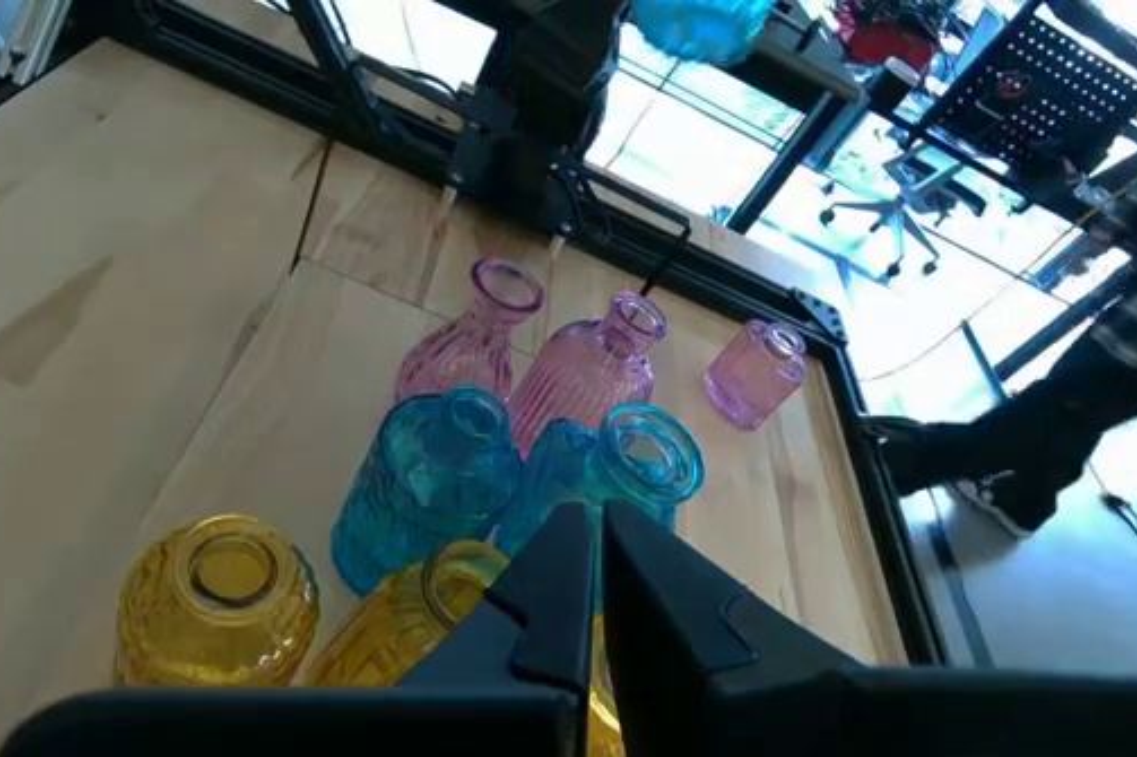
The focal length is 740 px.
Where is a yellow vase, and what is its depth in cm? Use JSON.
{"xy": [222, 595], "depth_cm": 21.5}
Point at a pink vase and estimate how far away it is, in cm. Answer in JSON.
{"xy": [457, 358], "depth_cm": 36.2}
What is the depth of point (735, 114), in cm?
351.6
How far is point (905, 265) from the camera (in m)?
3.535
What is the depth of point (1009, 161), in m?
2.184
